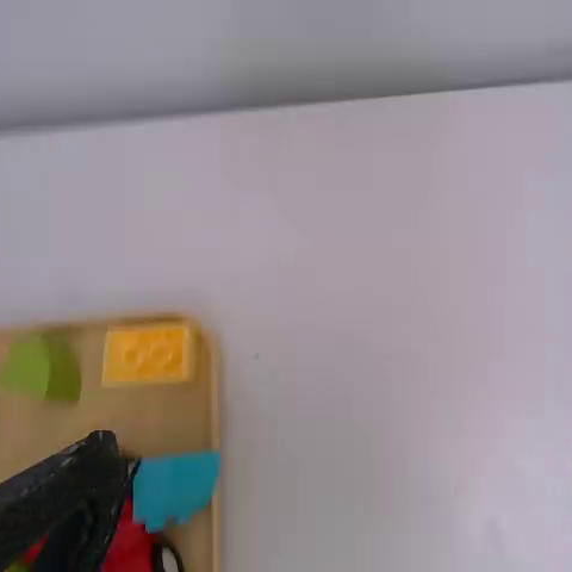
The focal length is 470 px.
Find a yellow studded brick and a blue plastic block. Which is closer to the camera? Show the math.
Yellow studded brick: pixel (148, 352), depth ~ 26.7 cm
Blue plastic block: pixel (175, 486), depth ~ 23.4 cm
Compare the depths: 23.4 < 26.7
Closer: blue plastic block
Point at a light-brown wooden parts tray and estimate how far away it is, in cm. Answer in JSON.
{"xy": [212, 411], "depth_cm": 27.3}
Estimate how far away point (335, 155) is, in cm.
33.1
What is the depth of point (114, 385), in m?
0.282
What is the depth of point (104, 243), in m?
0.316
